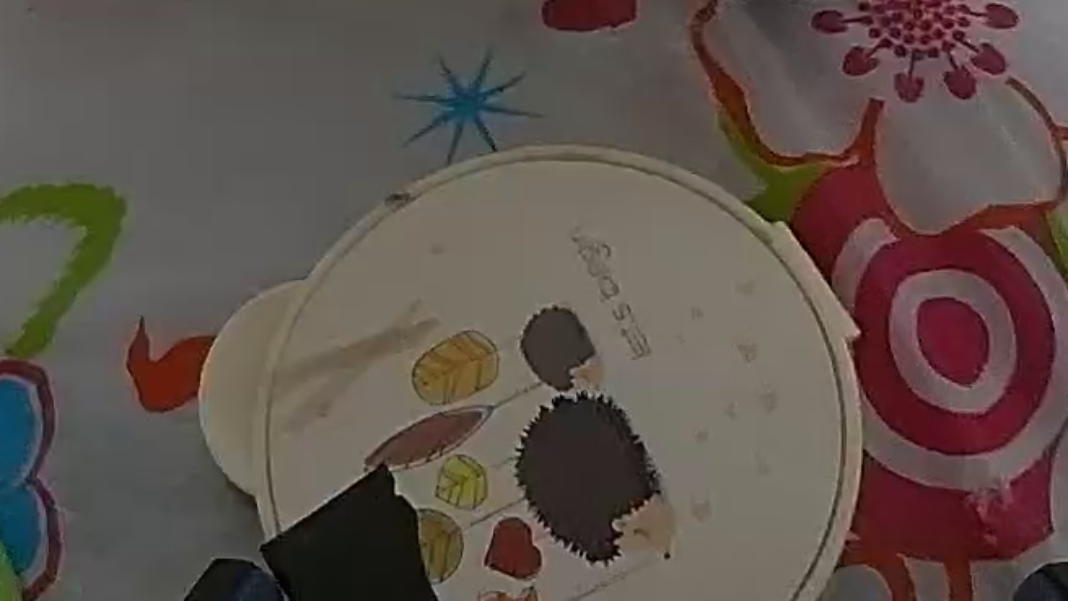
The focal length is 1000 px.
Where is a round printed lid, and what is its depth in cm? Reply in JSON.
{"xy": [585, 359], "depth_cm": 11.8}
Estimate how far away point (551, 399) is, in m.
0.117
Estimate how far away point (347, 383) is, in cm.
11.9
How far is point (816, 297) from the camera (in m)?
0.120
